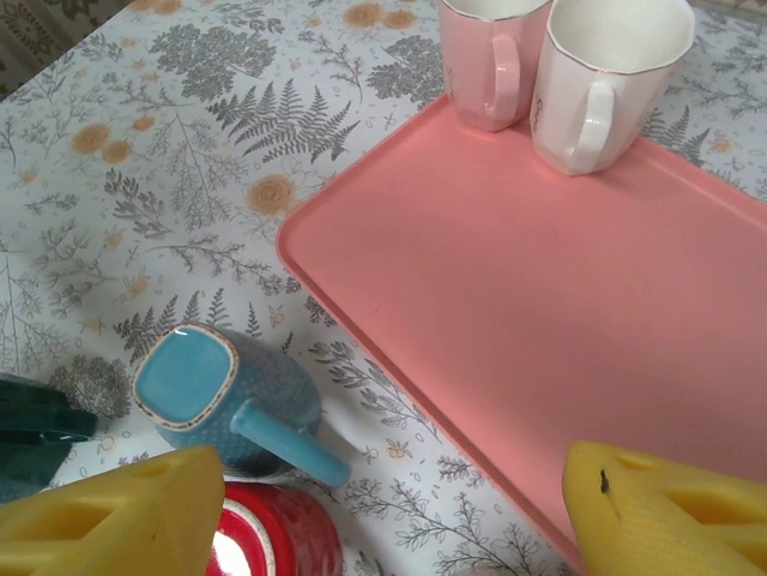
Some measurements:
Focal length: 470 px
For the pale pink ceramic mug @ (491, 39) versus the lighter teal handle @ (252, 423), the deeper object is the pale pink ceramic mug.
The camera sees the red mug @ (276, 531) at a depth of 20.6 cm.
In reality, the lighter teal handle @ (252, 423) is 1.5 cm wide.
